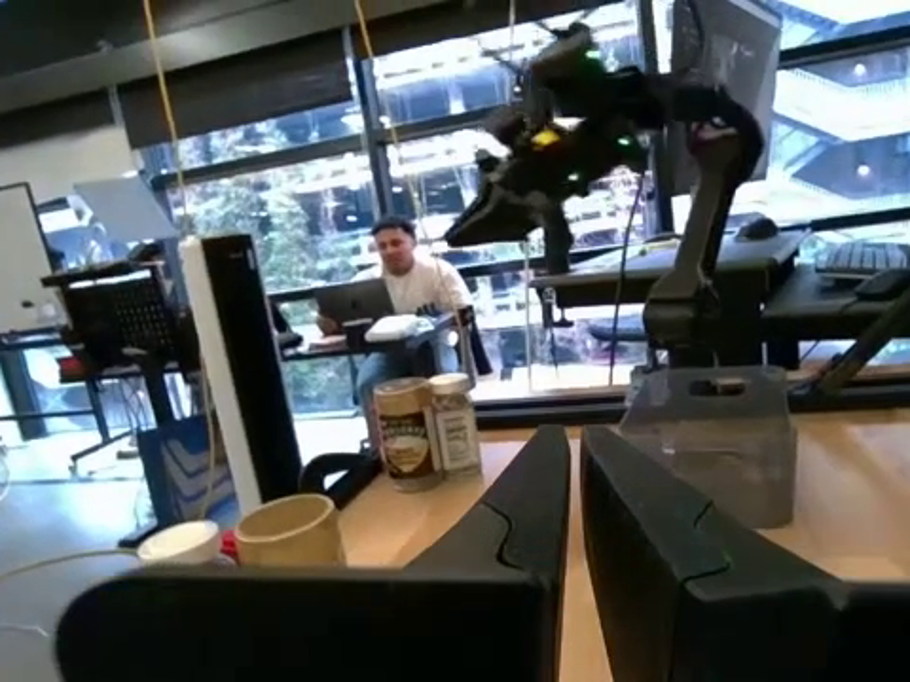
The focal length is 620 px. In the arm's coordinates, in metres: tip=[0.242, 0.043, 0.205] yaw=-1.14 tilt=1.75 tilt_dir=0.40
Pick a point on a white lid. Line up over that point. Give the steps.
White lid: pixel (186, 540)
Going straight down, the gripper lands: below the image
Error right in the image ≈ -0.213 m
Error up in the image ≈ 0.232 m
Image right, in the arm's axes = (cos(yaw), sin(yaw)) = (cos(-1.14), sin(-1.14)) = (0.418, -0.909)
Image up, in the arm's axes = (-sin(yaw), cos(yaw)) = (0.909, 0.418)
Move = error right * image right + error up * image up = -0.213 * (0.418, -0.909) + 0.232 * (0.909, 0.418) = (0.122, 0.291) m
Target = tip + move = (0.242, 0.043) + (0.122, 0.291) = (0.364, 0.334) m
Length of the move = sqrt(0.122^2 + 0.291^2) = 0.316 m
Already lined up (within 0.02 m)? 0.316 >= 0.02, so no
